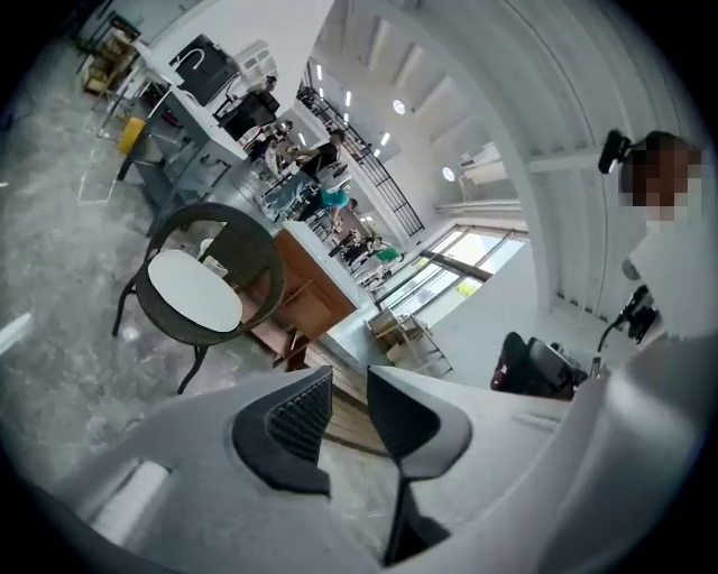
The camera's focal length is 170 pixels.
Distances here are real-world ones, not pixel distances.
direct distance the point at (500,271)–the point at (498,290) ... 0.50 metres
measured depth of the point at (482,359) ... 1.94 metres
range the point at (366,148) to the point at (336,142) ... 5.30 metres
the point at (482,359)–the point at (318,275) distance ... 2.49 metres
